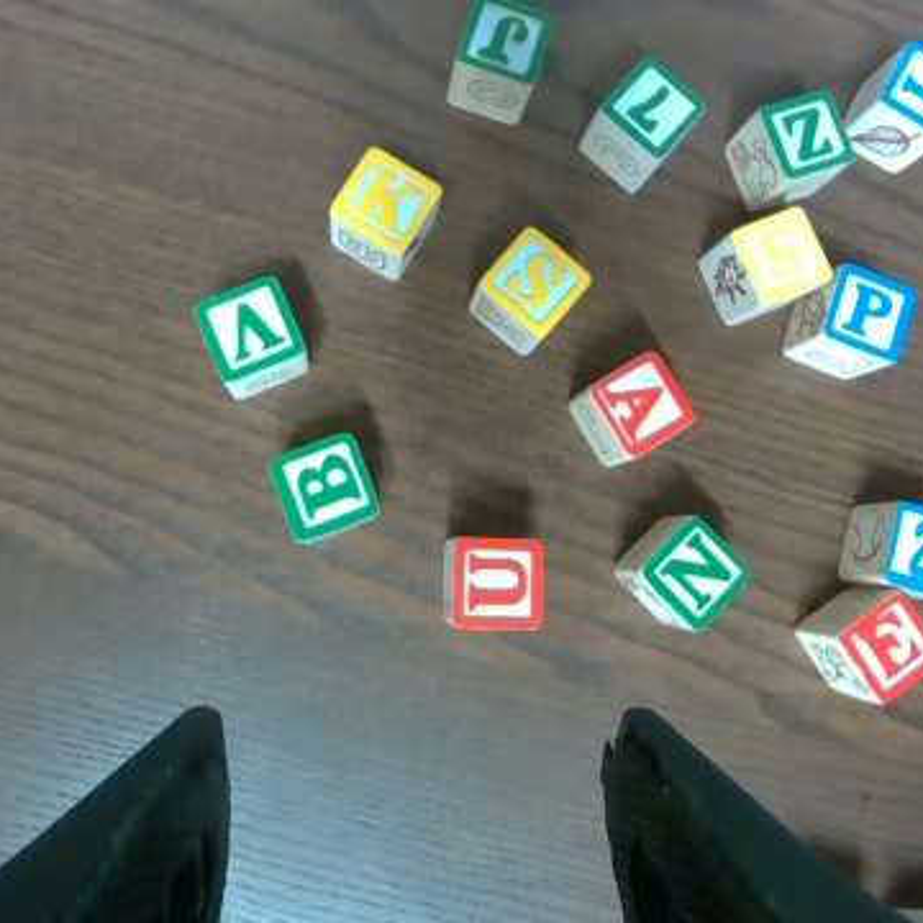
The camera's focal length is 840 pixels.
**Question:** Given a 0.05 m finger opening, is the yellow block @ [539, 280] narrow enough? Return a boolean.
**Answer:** true

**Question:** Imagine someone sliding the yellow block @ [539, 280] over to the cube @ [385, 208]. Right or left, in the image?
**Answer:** left

